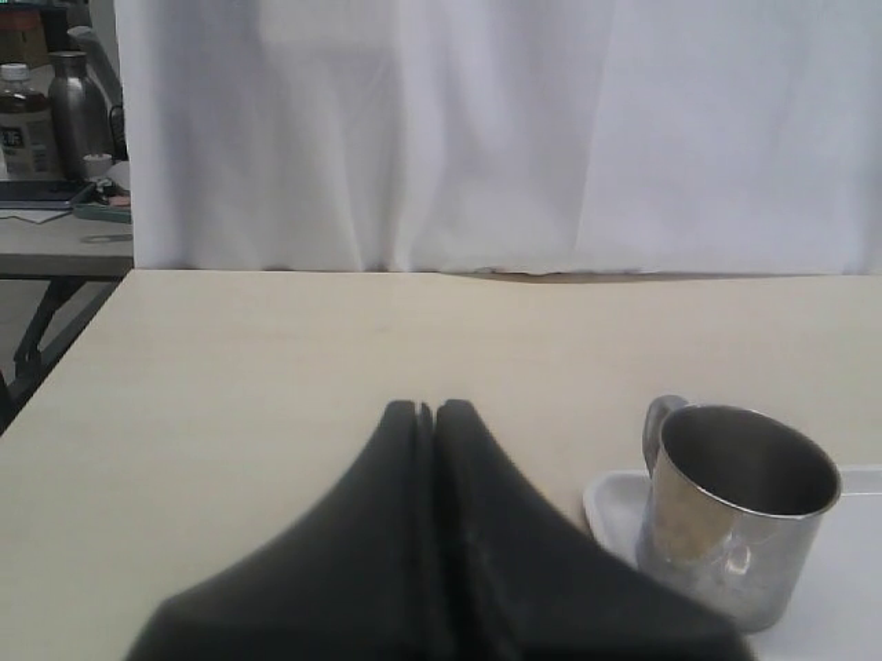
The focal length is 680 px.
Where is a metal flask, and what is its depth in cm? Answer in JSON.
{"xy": [77, 103], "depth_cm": 93.7}
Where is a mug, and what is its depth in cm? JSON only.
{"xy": [742, 492], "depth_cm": 36.2}
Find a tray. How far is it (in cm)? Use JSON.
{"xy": [831, 623], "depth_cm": 34.0}
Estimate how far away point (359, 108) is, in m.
0.620
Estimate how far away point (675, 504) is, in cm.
32.3
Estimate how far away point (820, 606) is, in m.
0.349
